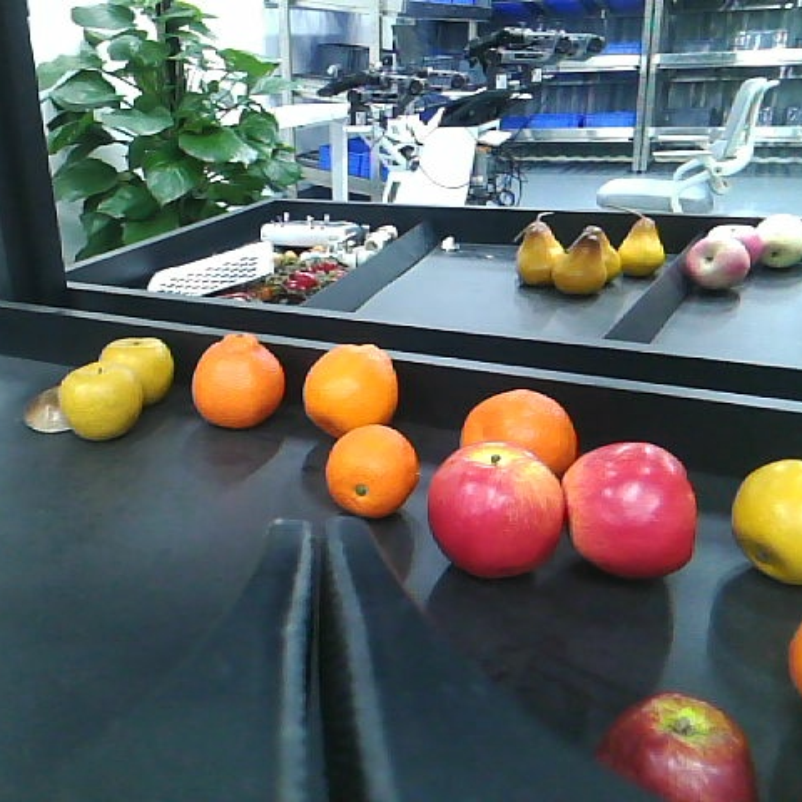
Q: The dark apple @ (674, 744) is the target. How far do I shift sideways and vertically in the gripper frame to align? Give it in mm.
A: It's 151 mm right and 195 mm down in the gripper's frame.
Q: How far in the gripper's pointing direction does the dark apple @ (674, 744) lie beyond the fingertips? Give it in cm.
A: Estimated 16.3 cm.
